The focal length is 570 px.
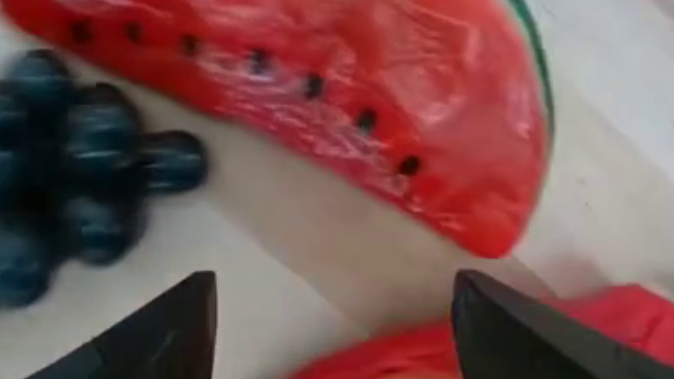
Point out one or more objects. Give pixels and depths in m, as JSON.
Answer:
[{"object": "red watermelon slice", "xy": [295, 39], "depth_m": 0.119}]

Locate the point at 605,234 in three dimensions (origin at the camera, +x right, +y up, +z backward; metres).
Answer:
(0.075, -0.013, -0.166)

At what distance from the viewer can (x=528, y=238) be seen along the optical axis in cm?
16.4

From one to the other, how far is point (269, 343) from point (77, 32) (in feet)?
0.315

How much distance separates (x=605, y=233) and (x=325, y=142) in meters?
0.088

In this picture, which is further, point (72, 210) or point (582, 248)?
point (582, 248)

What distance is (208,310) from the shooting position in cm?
9.5

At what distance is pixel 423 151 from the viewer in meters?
0.131

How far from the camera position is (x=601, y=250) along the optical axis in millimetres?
167

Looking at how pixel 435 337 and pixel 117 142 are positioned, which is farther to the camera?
pixel 435 337

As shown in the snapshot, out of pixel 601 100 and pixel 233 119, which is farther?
pixel 601 100

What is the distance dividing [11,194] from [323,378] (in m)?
0.089

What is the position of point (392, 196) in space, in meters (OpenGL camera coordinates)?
(0.013, -0.002, -0.141)

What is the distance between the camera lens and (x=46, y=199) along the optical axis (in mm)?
113

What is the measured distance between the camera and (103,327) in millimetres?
154

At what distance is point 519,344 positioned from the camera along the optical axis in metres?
0.082

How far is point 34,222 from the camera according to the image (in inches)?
4.26
